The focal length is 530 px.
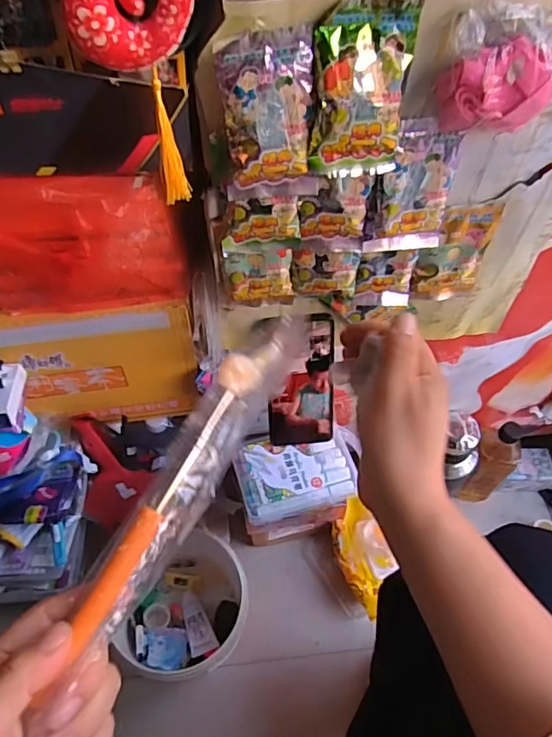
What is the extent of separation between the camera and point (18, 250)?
460 millimetres

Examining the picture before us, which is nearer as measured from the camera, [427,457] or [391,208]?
[427,457]

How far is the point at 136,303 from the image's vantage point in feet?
1.795

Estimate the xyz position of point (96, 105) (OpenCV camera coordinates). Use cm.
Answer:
(-11.9, -17.5, 35.8)

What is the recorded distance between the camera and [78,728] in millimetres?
244

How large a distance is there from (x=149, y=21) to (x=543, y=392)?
2.294 feet

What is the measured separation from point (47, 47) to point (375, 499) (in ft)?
1.151

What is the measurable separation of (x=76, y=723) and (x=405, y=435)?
221 mm

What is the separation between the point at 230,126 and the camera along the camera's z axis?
38.6cm

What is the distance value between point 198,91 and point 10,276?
24.2cm

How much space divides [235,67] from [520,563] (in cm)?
41.0

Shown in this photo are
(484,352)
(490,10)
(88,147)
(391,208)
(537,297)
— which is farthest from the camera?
(484,352)

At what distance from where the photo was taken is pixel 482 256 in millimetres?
521

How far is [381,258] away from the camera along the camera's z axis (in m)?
0.507

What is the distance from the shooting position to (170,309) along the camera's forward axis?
1.826 feet

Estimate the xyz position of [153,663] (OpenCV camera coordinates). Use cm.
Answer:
(-15.5, 37.4, 66.4)

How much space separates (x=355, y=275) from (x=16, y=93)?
30.8 centimetres

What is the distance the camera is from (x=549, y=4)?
14.01 inches

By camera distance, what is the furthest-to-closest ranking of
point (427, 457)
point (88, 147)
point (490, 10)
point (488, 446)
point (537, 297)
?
1. point (488, 446)
2. point (537, 297)
3. point (88, 147)
4. point (490, 10)
5. point (427, 457)

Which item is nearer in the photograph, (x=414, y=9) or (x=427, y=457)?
(x=427, y=457)

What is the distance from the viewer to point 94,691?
253 millimetres

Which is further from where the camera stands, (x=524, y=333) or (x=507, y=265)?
(x=524, y=333)

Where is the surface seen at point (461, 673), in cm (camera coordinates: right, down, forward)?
(10.4, 17.1, 29.7)
